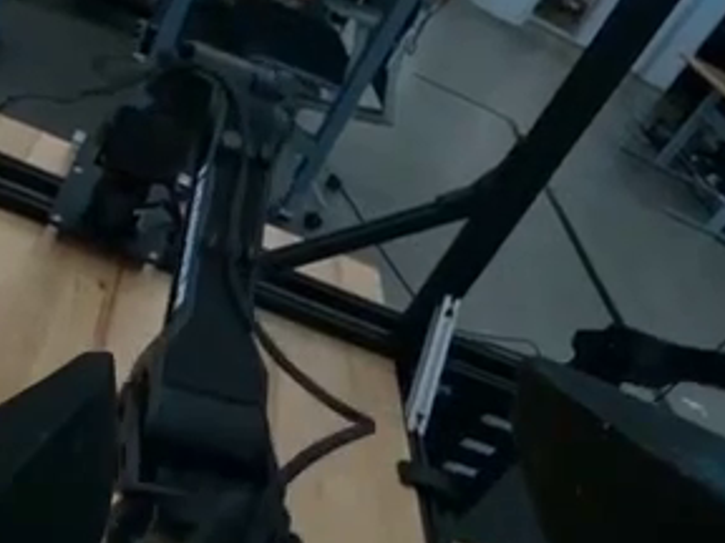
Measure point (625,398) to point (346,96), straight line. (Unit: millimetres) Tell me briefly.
Looks like 2564 millimeters.
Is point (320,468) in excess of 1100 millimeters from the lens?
no
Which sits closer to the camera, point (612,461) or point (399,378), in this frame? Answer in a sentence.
Point (612,461) is closer.
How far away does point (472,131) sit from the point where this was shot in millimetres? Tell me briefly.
Approximately 4755 millimeters.
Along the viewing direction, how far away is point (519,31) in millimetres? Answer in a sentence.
It's about 6018 millimeters away.
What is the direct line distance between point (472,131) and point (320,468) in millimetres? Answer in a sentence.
It's about 4160 millimeters.
